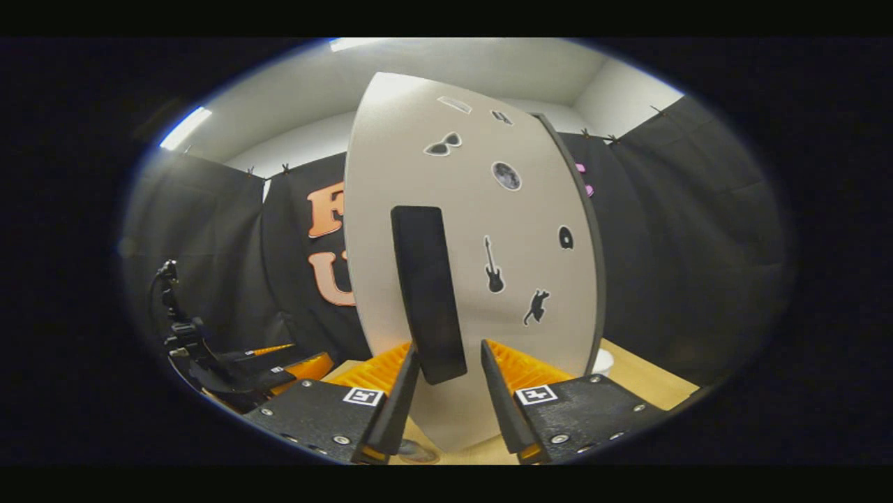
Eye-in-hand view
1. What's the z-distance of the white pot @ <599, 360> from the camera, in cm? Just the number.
26.0
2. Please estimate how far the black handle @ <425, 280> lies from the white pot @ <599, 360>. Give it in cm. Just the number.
34.2
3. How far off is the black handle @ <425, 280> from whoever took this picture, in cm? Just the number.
11.7
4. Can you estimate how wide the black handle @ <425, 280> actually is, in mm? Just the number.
29
